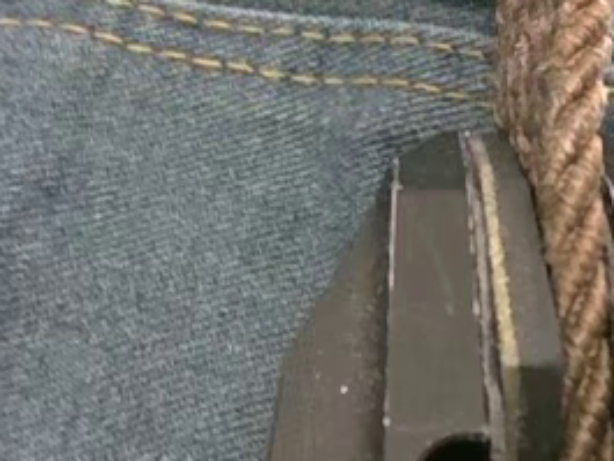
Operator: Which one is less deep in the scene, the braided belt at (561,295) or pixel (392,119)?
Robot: the braided belt at (561,295)
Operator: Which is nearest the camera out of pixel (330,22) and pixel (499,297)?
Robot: pixel (499,297)
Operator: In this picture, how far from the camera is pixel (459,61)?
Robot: ~10.4 cm
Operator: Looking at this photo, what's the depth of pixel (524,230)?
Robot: ~6.8 cm
